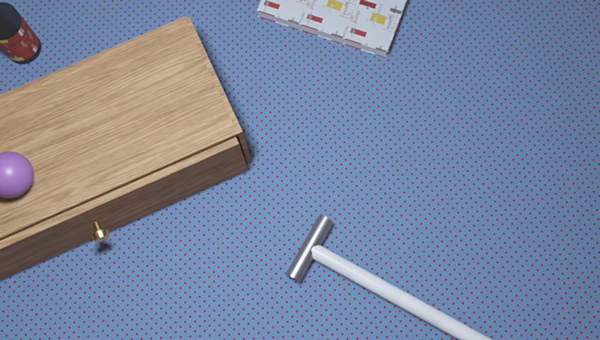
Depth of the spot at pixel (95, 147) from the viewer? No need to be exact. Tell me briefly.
About 1.1 m from the camera.
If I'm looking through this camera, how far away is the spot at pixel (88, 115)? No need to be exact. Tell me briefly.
It's 1.2 m away.
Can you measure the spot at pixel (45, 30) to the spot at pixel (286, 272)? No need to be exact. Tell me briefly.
Around 0.6 m.
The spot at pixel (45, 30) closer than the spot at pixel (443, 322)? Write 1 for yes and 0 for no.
0
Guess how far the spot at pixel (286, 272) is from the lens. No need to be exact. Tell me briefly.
It's roughly 1.2 m from the lens.
